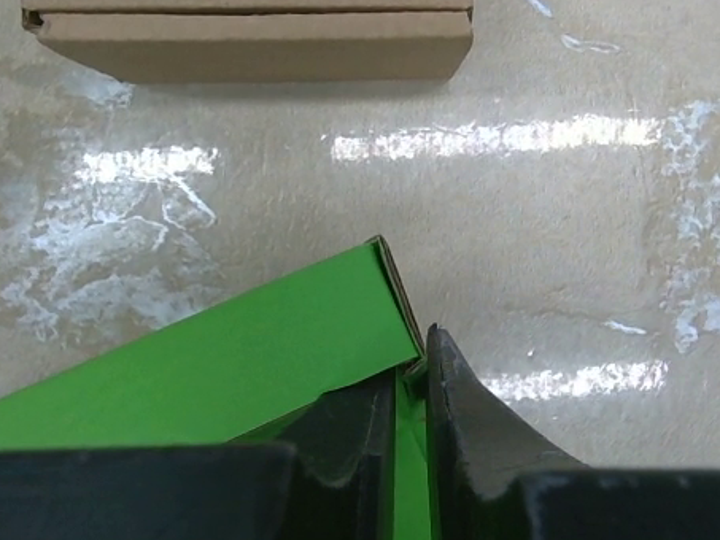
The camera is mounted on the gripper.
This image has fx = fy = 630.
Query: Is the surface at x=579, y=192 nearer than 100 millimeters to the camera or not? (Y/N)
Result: N.
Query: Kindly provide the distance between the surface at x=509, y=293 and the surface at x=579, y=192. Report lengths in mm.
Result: 36
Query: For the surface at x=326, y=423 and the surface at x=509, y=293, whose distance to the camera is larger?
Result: surface at x=509, y=293
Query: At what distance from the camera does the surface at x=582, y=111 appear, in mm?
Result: 177
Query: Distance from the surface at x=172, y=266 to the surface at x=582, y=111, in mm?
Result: 128
